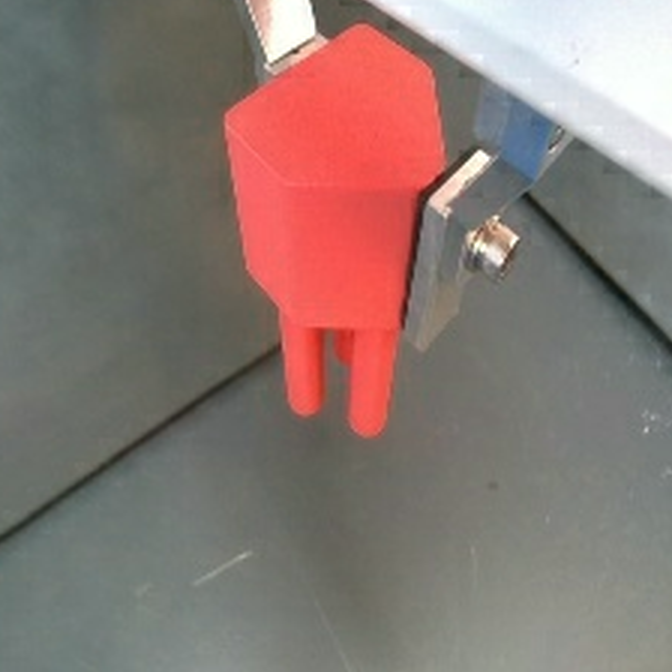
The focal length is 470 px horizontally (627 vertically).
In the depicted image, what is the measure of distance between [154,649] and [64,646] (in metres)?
0.040

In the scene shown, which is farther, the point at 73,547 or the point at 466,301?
the point at 466,301

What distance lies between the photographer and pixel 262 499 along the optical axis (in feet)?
0.795

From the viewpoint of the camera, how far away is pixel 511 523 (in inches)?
9.62

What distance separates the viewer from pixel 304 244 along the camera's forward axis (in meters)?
0.120

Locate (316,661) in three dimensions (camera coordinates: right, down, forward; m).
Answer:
(-0.009, 0.111, 0.210)

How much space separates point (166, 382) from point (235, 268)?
5.9cm

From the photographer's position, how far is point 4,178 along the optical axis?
0.205 meters

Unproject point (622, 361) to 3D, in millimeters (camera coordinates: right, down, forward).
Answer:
(181, 12, 296)

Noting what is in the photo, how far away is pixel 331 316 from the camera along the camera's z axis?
137 mm

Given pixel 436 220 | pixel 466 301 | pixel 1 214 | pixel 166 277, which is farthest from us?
pixel 466 301

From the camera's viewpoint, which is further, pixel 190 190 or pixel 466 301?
pixel 466 301

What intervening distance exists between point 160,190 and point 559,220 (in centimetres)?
27.2

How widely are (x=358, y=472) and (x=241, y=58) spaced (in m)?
0.176

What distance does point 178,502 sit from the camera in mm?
239

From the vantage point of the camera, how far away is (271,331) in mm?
276

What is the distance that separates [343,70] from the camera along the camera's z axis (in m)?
0.132

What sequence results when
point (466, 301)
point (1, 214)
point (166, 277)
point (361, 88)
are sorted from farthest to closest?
1. point (466, 301)
2. point (166, 277)
3. point (1, 214)
4. point (361, 88)

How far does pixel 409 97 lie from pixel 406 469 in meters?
0.165

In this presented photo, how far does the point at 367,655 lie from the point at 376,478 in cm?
6.6

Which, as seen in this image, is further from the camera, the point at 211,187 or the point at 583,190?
the point at 583,190

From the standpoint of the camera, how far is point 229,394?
0.881 ft

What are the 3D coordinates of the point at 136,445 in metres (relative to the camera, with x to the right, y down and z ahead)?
(-0.108, 0.044, 0.250)
